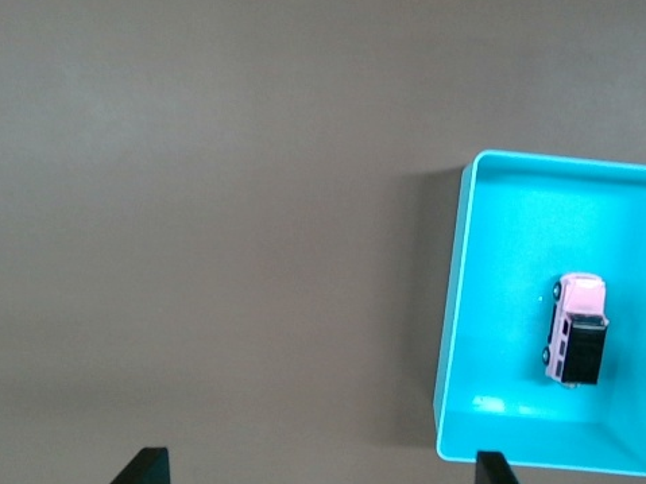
can see the jeep - yes
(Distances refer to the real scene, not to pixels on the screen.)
the spot at pixel (576,306)–the spot at pixel (122,20) distance - 58.1 centimetres
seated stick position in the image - seated stick not found
